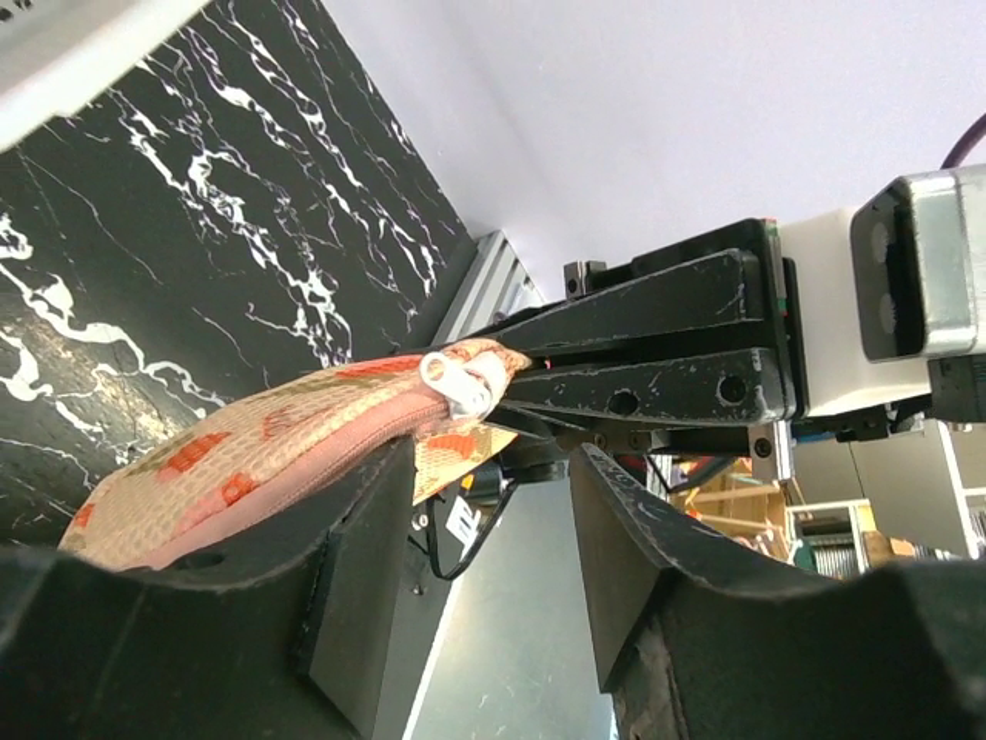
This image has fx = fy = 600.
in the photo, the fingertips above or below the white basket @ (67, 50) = below
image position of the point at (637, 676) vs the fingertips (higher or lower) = lower
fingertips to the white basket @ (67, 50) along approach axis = 17.9 cm
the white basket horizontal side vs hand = left
